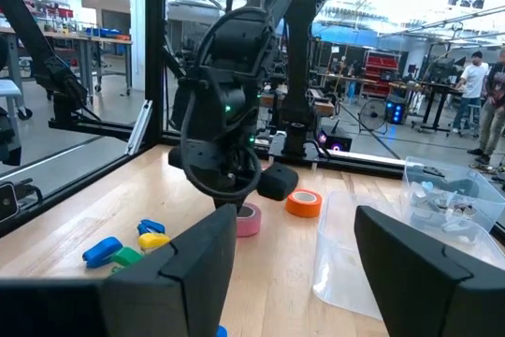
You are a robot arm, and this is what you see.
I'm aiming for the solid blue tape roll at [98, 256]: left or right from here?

left

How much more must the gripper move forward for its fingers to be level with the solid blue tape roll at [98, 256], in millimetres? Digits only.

182

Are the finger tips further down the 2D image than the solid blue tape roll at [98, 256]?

no

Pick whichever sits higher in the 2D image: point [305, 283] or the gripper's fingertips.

the gripper's fingertips

